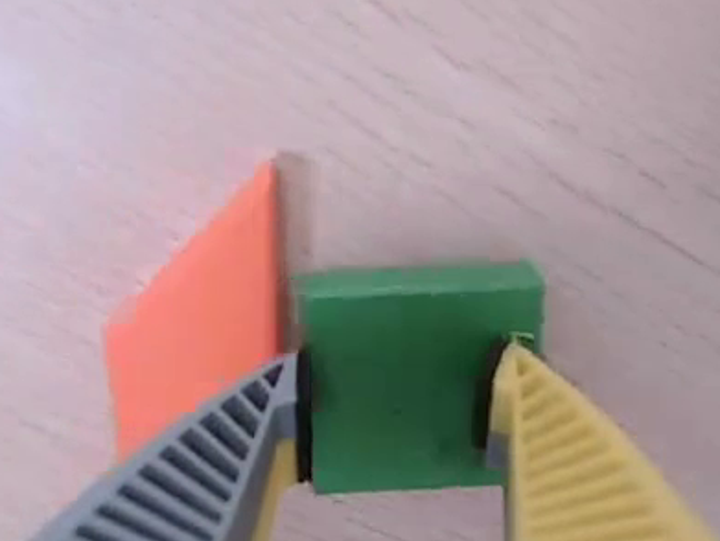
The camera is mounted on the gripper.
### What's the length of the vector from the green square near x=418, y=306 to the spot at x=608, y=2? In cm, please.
That's roughly 5 cm.

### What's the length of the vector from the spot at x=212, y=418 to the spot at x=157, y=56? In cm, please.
That's roughly 5 cm.

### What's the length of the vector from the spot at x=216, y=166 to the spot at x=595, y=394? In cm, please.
That's roughly 7 cm.

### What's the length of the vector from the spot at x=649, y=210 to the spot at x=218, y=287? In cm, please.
That's roughly 6 cm.

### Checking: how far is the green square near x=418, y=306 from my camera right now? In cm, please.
It's about 11 cm away.

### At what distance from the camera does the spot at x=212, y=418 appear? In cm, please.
It's about 11 cm away.

